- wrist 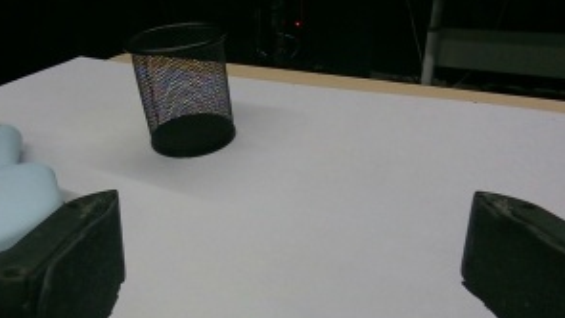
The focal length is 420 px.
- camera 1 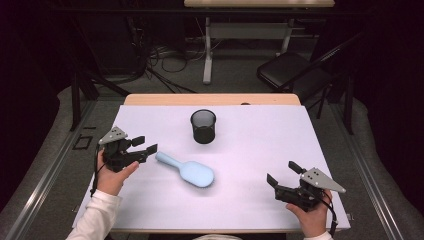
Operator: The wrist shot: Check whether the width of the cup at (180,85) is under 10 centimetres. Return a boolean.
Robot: True
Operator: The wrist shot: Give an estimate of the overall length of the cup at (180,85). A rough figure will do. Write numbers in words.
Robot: Thirteen centimetres
